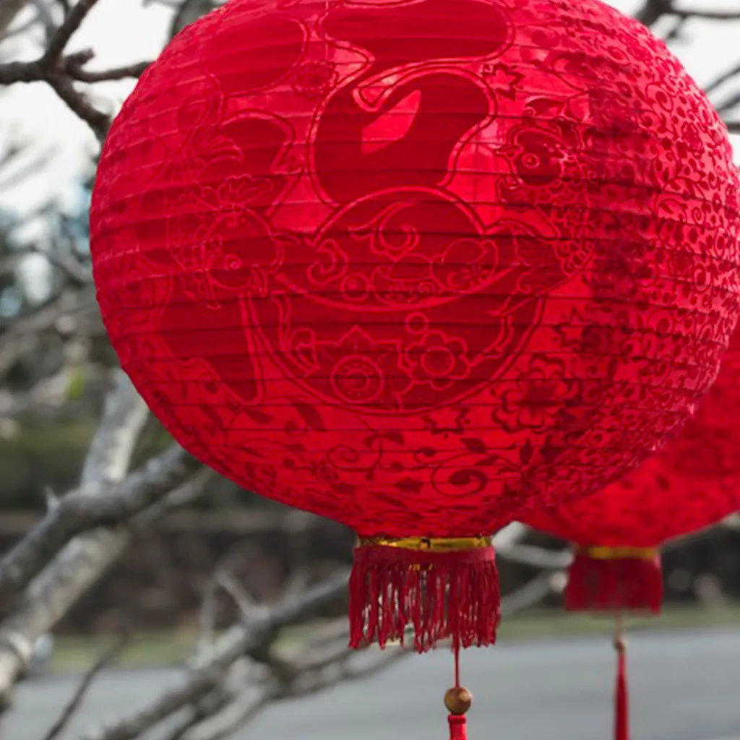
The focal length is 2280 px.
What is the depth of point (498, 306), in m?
1.15
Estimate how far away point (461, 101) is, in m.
1.16
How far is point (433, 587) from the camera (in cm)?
126.5
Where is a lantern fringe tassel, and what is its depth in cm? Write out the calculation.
Pixel: (423, 594)
Edge pixels: (349, 591), (498, 597)
Span in the image = sqrt((498 - 349)^2 + (597 - 591)^2) = 149 px
Physical span: about 8.3 cm
Depth = focal length * physical span / span in the image = 2280 * 8.3 / 149 = 127.0 cm
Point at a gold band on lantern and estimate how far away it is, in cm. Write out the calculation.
Pixel: (428, 543)
Edge pixels: (358, 542), (492, 543)
Span in the image = sqrt((492 - 358)^2 + (543 - 542)^2) = 134 px
Physical span: about 7.5 cm
Depth = focal length * physical span / span in the image = 2280 * 7.5 / 134 = 127.6 cm
